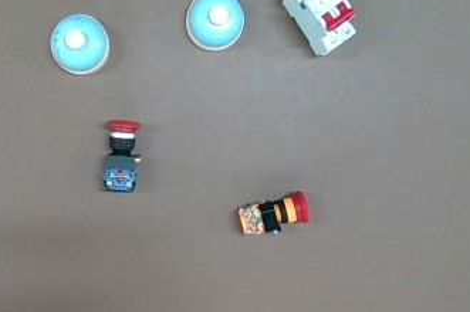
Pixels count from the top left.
If you cut the photo in half but wanted to keep the round light-blue bell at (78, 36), which half would you throw away, left or right?
=> right
If this photo were printed on thin paper and viewed from the front, which side would the round light-blue bell be on, right or left?
=> left
